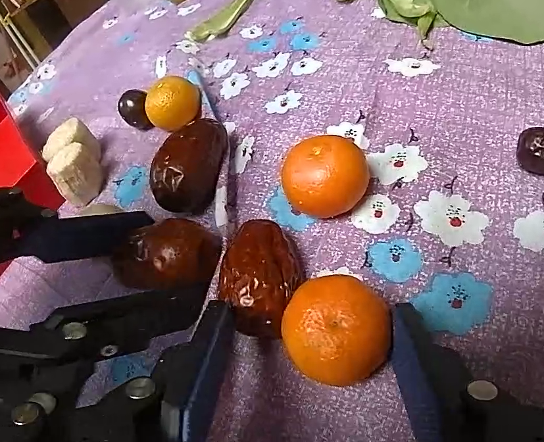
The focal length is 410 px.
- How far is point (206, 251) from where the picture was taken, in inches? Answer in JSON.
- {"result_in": 5.9}
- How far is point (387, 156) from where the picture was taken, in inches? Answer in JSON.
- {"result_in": 6.5}
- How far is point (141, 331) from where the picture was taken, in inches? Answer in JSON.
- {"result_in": 4.7}
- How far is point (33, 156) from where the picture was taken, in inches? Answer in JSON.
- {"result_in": 8.7}
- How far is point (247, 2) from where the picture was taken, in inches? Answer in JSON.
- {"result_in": 12.3}
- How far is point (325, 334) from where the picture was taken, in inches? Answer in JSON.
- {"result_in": 4.2}
